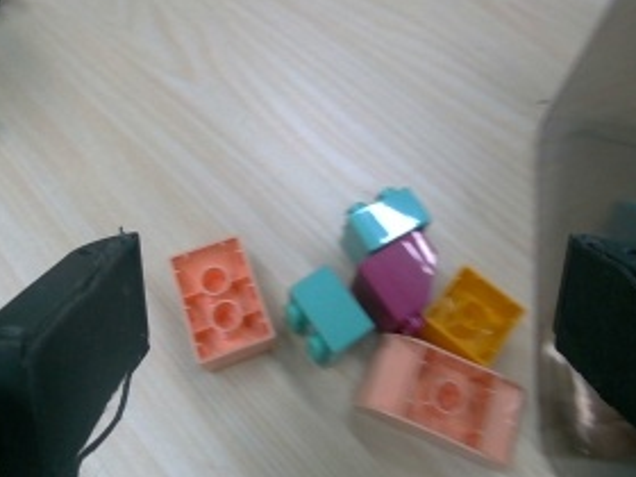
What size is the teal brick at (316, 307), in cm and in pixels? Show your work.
Actual span ≈ 3.2 cm
Edge pixels: (297, 282), (347, 347)
Span in the image = √((347 − 297)² + (347 − 282)²) = 82 px
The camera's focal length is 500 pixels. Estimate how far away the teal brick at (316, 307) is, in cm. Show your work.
Depth = focal length × actual span ÷ span in the image = 500 × 3.2 ÷ 82 = 19.5 cm
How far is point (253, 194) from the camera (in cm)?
25.1
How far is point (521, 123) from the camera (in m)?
0.276
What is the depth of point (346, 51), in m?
0.295
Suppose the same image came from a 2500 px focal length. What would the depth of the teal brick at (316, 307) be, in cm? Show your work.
Depth = focal length × actual span ÷ span in the image = 2500 × 3.2 ÷ 82 = 97.6 cm
